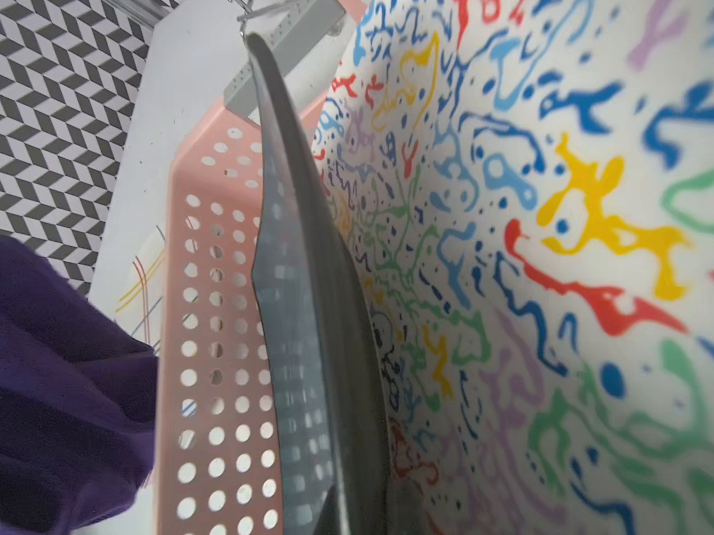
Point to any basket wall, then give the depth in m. (x=210, y=335), 0.214 m
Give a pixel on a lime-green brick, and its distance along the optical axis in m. I can't see the lime-green brick here.
